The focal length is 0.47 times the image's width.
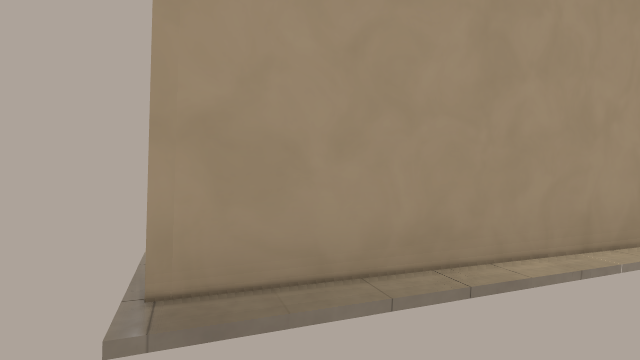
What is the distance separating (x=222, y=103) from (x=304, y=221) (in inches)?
21.11

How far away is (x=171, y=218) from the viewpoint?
41.11 inches

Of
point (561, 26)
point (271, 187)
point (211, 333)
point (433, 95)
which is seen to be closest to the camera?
point (211, 333)

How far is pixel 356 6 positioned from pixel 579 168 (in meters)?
1.745

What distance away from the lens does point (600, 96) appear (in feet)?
6.563

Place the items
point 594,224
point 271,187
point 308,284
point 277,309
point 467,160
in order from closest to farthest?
point 277,309 → point 271,187 → point 308,284 → point 467,160 → point 594,224

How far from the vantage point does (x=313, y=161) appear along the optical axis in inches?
48.70

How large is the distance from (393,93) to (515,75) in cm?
81.2

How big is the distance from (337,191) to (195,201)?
547 millimetres

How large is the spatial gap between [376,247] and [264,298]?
539 millimetres

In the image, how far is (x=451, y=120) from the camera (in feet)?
4.960

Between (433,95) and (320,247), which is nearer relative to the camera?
(320,247)

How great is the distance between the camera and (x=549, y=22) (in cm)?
176.6

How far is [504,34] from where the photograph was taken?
1627 mm

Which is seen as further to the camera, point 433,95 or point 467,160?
point 467,160

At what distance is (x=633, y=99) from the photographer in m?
2.160

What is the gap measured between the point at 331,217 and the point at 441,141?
67.0 centimetres

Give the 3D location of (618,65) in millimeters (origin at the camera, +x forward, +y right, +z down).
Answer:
(2065, 1985, -761)

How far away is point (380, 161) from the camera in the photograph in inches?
53.61

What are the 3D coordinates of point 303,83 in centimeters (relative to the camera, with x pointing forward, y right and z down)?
(120.5, -6.4, -37.4)

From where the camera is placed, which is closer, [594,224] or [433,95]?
[433,95]

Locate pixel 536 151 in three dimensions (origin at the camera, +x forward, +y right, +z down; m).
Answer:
(1.776, 1.238, -0.163)

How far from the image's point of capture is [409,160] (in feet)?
4.671
